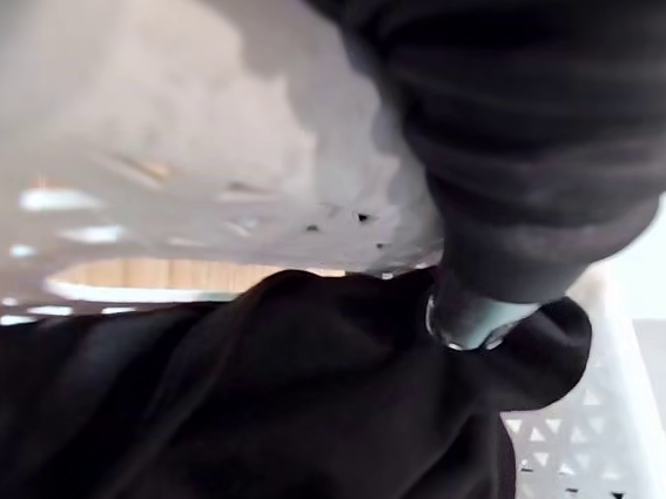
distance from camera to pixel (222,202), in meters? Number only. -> 0.073
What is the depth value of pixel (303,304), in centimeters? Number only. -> 10.3
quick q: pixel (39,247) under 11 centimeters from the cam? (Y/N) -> Y.
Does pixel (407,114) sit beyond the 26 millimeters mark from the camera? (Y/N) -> Y.
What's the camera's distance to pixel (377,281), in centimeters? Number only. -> 11.1
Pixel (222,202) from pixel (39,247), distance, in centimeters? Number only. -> 4.2
